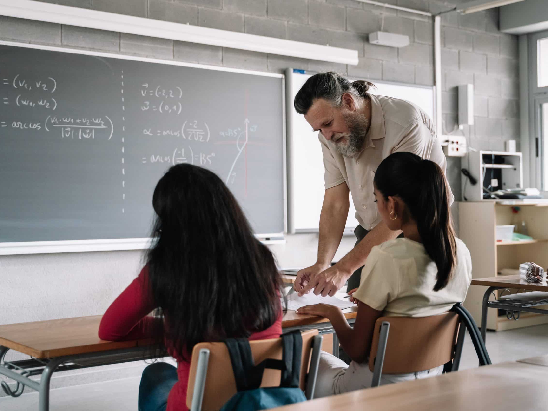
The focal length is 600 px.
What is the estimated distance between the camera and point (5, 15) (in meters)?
3.19

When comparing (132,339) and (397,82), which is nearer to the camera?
(132,339)

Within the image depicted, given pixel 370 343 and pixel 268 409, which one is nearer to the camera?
pixel 268 409

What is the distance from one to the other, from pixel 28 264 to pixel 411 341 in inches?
95.1

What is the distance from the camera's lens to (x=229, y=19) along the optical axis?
401cm

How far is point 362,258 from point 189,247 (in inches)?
33.5

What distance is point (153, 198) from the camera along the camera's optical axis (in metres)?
1.48

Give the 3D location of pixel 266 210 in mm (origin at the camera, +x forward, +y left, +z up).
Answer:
(4152, 54, -38)

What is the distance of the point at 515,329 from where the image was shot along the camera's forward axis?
203 inches

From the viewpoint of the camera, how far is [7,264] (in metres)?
3.26

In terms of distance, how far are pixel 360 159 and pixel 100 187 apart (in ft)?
5.82

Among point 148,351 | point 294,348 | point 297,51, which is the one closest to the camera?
point 294,348

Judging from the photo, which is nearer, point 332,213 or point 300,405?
point 300,405

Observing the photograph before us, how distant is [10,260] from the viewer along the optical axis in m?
3.27

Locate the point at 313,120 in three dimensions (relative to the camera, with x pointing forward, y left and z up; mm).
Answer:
(2270, -152, 322)

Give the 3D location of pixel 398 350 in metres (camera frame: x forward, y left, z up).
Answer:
(1.66, -0.35, -0.40)

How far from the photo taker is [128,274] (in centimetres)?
370

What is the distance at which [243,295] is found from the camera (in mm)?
1397

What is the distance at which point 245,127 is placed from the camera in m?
4.05

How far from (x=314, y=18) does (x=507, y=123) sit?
2400mm

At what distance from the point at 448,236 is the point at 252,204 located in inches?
94.7

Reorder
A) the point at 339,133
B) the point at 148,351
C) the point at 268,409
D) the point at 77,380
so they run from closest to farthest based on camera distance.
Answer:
the point at 268,409 → the point at 148,351 → the point at 339,133 → the point at 77,380

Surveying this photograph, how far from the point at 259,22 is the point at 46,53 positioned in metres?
1.50
